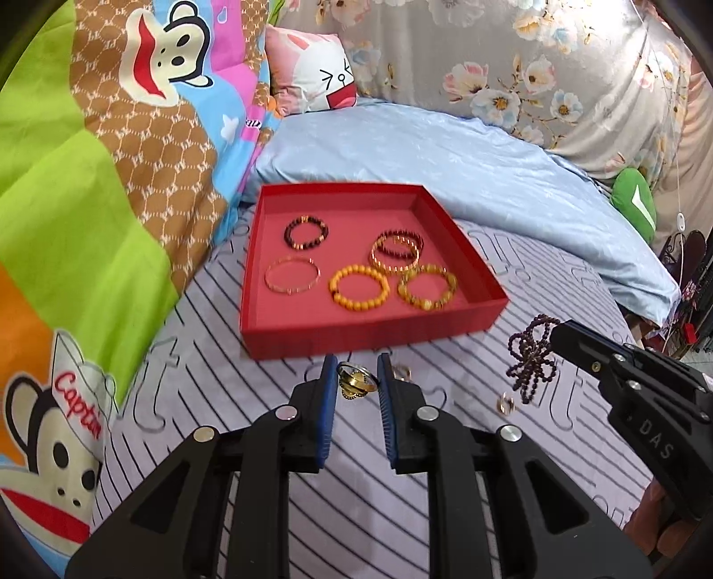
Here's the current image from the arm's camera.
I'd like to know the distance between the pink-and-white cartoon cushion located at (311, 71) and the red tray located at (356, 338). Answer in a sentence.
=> It comes to 830 mm.
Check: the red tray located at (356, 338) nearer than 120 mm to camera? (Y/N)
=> N
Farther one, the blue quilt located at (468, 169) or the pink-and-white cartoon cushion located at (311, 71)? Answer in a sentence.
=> I think the pink-and-white cartoon cushion.
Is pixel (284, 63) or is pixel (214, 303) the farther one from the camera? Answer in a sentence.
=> Pixel (284, 63) is farther.
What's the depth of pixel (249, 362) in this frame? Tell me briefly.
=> Estimated at 219 mm.
